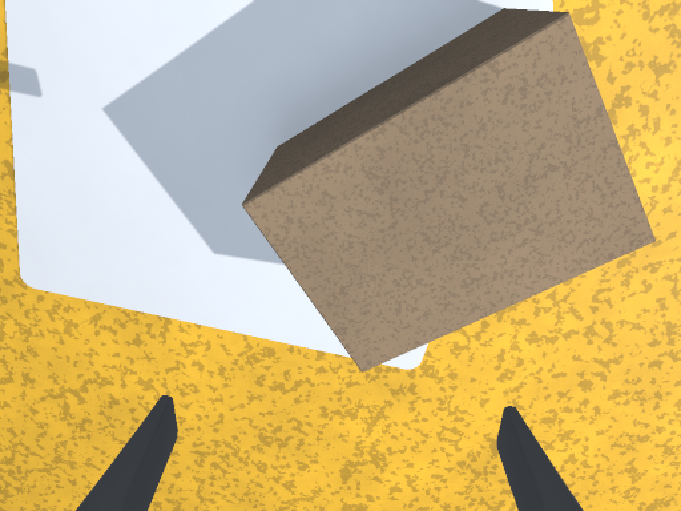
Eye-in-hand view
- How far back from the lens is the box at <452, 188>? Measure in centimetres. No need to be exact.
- Depth: 21 cm.
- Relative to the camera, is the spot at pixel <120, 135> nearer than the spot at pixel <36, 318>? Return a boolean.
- true
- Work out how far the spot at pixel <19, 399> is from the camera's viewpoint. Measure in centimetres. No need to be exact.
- It's roughly 41 cm from the lens.
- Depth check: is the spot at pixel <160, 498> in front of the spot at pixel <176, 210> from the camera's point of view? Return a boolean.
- false
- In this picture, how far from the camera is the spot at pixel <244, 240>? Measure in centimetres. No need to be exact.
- The depth is 34 cm.
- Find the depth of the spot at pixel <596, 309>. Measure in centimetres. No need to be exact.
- Estimated at 35 cm.
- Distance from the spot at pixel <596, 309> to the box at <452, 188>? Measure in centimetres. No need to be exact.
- About 20 cm.
